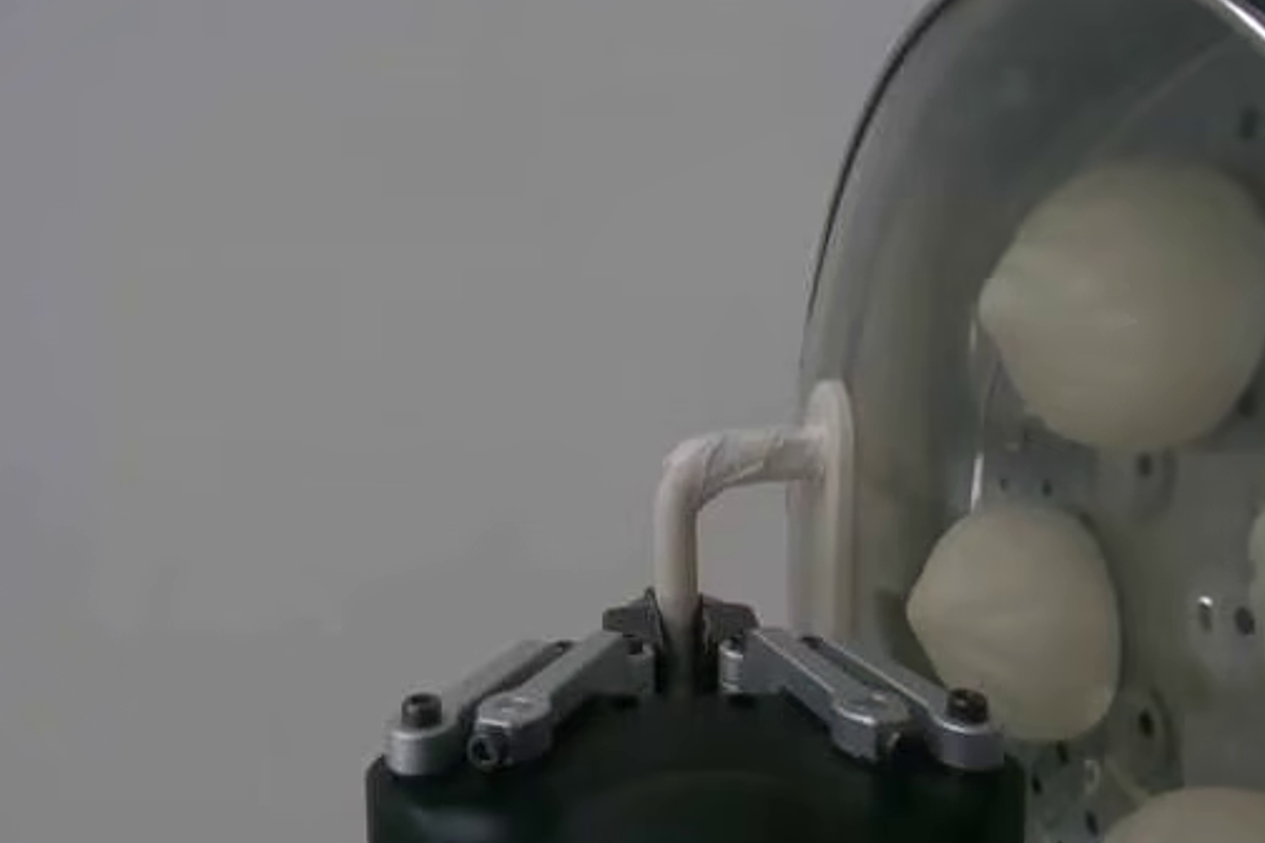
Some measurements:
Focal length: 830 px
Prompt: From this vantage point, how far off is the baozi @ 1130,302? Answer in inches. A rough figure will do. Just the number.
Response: 8

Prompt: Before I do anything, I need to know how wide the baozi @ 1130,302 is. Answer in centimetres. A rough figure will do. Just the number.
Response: 7

